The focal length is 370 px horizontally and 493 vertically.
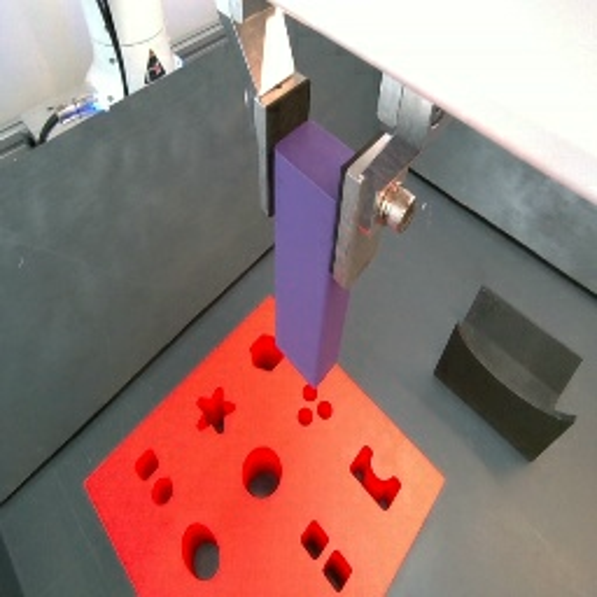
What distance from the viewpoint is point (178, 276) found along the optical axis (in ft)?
1.466

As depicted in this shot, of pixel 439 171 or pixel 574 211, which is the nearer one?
pixel 574 211

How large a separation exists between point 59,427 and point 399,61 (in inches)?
16.81

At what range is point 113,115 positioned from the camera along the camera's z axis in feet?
1.336

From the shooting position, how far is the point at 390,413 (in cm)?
41.0

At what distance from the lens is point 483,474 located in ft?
1.242

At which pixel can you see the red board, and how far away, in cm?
(257,479), 36.8 cm

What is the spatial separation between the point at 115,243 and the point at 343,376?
0.901 ft

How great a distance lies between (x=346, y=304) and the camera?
184 mm

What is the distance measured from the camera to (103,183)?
0.401 meters

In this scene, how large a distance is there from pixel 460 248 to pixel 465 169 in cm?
9.8

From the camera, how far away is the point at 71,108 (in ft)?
1.819

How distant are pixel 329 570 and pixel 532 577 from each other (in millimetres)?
189

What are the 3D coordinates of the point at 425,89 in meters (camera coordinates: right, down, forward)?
(0.027, -0.032, 0.072)

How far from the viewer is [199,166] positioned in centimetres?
46.0

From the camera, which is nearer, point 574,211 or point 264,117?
point 264,117

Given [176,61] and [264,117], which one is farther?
[176,61]

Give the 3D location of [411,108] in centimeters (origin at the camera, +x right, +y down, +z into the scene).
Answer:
(3.5, -4.2, 10.6)
